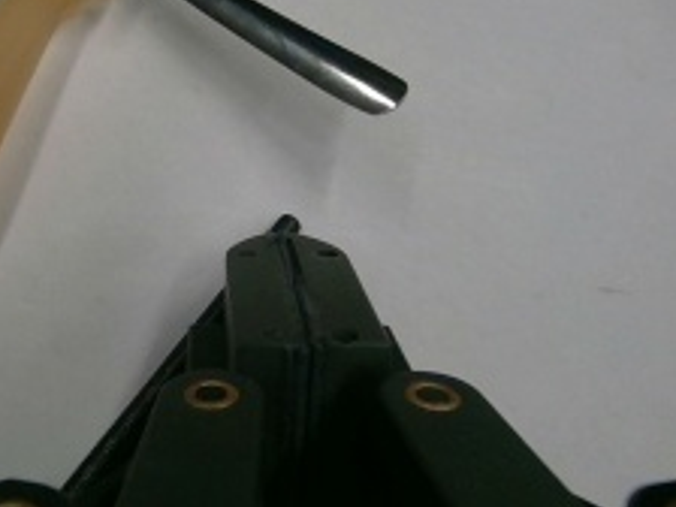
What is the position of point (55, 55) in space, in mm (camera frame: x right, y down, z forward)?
(-58, -41, 127)

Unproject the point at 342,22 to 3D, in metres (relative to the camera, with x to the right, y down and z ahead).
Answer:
(0.000, -0.052, 0.150)

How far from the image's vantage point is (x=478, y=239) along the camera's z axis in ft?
0.431

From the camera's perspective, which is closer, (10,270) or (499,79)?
(10,270)

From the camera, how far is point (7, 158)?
0.377ft

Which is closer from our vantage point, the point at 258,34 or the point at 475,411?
the point at 475,411

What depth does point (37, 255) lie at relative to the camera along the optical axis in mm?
108

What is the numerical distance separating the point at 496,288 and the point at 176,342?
0.195ft

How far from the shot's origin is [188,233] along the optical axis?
117 mm

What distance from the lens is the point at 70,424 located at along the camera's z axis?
0.098 metres

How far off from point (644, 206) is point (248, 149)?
0.265ft

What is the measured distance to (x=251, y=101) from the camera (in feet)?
0.439

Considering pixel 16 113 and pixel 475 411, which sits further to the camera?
pixel 16 113

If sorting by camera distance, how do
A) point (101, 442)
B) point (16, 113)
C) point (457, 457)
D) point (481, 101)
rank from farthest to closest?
1. point (481, 101)
2. point (16, 113)
3. point (101, 442)
4. point (457, 457)

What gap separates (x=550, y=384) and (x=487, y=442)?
0.059 m

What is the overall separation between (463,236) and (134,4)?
0.086 meters

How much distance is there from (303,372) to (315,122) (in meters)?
0.072

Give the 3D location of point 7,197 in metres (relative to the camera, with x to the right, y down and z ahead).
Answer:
(-0.060, -0.010, 0.111)

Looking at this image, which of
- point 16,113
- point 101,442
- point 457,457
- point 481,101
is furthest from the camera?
point 481,101

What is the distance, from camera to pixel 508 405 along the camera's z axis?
0.117 metres

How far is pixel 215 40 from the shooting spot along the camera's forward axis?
0.139 meters

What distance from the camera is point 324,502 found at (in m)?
0.078

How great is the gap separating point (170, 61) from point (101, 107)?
18 millimetres
